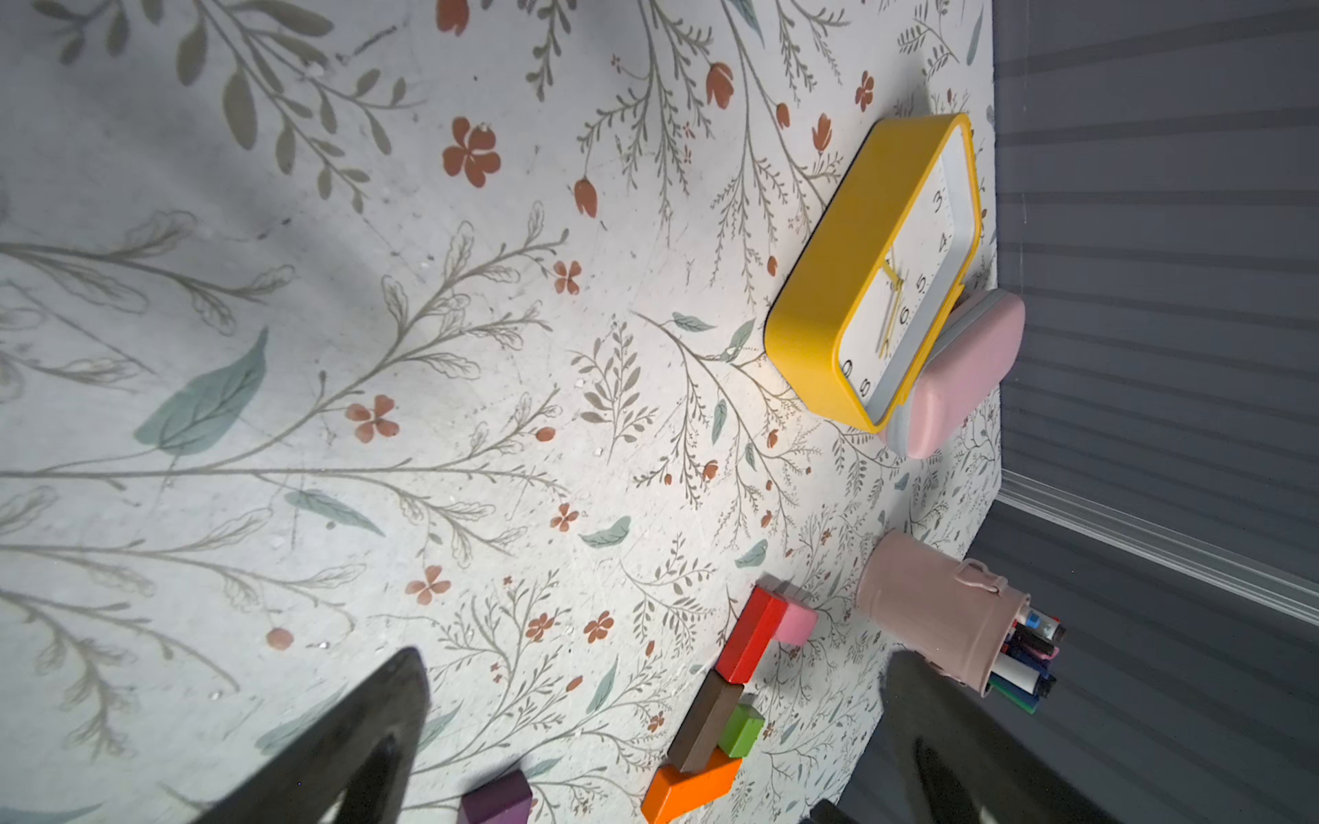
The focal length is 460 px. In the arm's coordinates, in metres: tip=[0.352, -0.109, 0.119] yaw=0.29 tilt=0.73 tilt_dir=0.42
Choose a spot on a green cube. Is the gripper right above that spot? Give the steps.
Green cube: at (744, 728)
Spot straight below the gripper: (473, 481)
Error right in the image ≈ 0.154 m
Error up in the image ≈ -0.243 m
Image right, in the arm's axes = (cos(yaw), sin(yaw)) = (cos(0.29), sin(0.29)) = (0.958, 0.286)
Image up, in the arm's axes = (-sin(yaw), cos(yaw)) = (-0.286, 0.958)
Move = error right · image right + error up · image up = 0.154 · (0.958, 0.286) + (-0.243) · (-0.286, 0.958) = (0.217, -0.189) m
Target = tip + move = (0.352, -0.109) + (0.217, -0.189) = (0.569, -0.298) m
Distance to move = √(0.217² + (-0.189)²) = 0.288 m
Lined up (within 0.02 m)? 0.288 ≥ 0.02, so no
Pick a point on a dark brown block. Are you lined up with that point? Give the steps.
Dark brown block: at (703, 725)
Spot straight below the gripper: (473, 481)
Error right in the image ≈ 0.112 m
Error up in the image ≈ -0.206 m
Image right, in the arm's axes = (cos(yaw), sin(yaw)) = (cos(0.29), sin(0.29)) = (0.958, 0.286)
Image up, in the arm's axes = (-sin(yaw), cos(yaw)) = (-0.286, 0.958)
Move = error right · image right + error up · image up = 0.112 · (0.958, 0.286) + (-0.206) · (-0.286, 0.958) = (0.166, -0.165) m
Target = tip + move = (0.352, -0.109) + (0.166, -0.165) = (0.518, -0.274) m
Distance to move = √(0.166² + (-0.165)²) = 0.234 m
Lined up (within 0.02 m)? 0.234 ≥ 0.02, so no
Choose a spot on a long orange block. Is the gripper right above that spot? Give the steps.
Long orange block: at (680, 794)
Spot straight below the gripper: (473, 481)
Error right in the image ≈ 0.094 m
Error up in the image ≈ -0.251 m
Image right, in the arm's axes = (cos(yaw), sin(yaw)) = (cos(0.29), sin(0.29)) = (0.958, 0.286)
Image up, in the arm's axes = (-sin(yaw), cos(yaw)) = (-0.286, 0.958)
Move = error right · image right + error up · image up = 0.094 · (0.958, 0.286) + (-0.251) · (-0.286, 0.958) = (0.162, -0.214) m
Target = tip + move = (0.352, -0.109) + (0.162, -0.214) = (0.514, -0.323) m
Distance to move = √(0.162² + (-0.214)²) = 0.268 m
Lined up (within 0.02 m)? 0.268 ≥ 0.02, so no
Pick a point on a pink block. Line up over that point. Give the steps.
Pink block: at (799, 619)
Spot straight below the gripper: (473, 481)
Error right in the image ≈ 0.206 m
Error up in the image ≈ -0.177 m
Image right, in the arm's axes = (cos(yaw), sin(yaw)) = (cos(0.29), sin(0.29)) = (0.958, 0.286)
Image up, in the arm's axes = (-sin(yaw), cos(yaw)) = (-0.286, 0.958)
Move = error right · image right + error up · image up = 0.206 · (0.958, 0.286) + (-0.177) · (-0.286, 0.958) = (0.248, -0.111) m
Target = tip + move = (0.352, -0.109) + (0.248, -0.111) = (0.600, -0.220) m
Distance to move = √(0.248² + (-0.111)²) = 0.272 m
Lined up already (within 0.02 m)? 0.272 ≥ 0.02, so no
